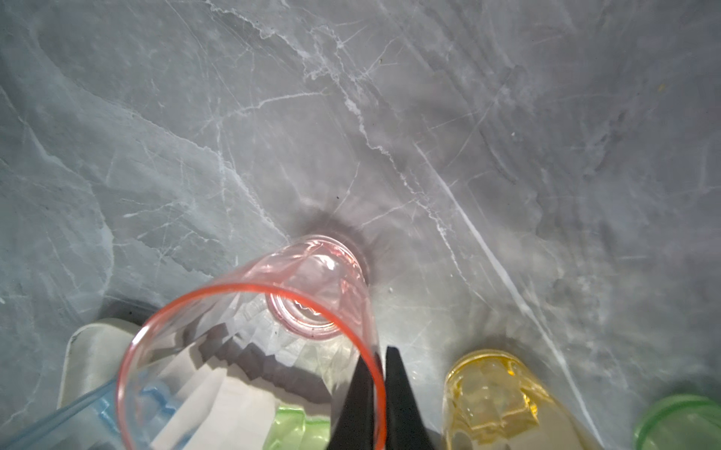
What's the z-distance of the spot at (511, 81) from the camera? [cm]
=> That's 14.4 cm.
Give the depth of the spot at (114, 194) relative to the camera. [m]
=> 0.177 m from the camera.
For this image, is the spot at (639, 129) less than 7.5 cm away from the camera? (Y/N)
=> N.
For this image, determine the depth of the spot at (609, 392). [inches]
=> 6.4 in or so.
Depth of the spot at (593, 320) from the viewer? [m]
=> Roughly 0.158 m from the viewpoint.
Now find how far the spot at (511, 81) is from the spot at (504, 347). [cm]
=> The distance is about 15.3 cm.
